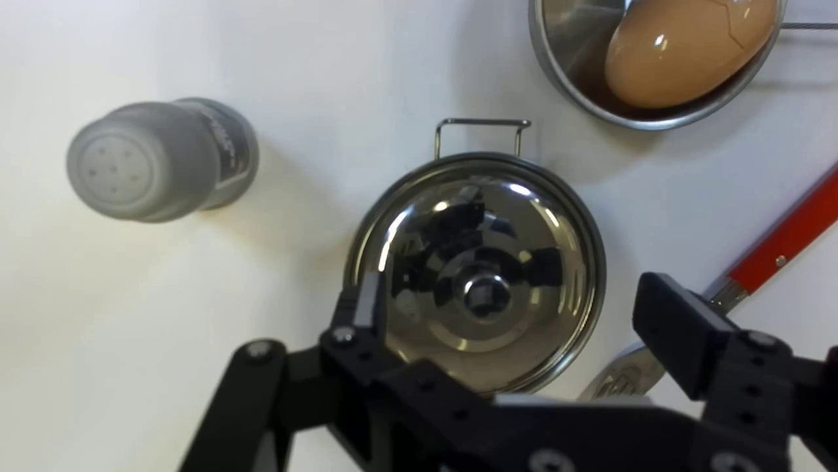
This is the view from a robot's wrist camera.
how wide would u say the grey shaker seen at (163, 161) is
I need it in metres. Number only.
0.036
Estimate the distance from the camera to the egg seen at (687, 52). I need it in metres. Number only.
0.165
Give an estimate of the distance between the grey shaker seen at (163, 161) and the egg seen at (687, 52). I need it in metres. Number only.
0.172
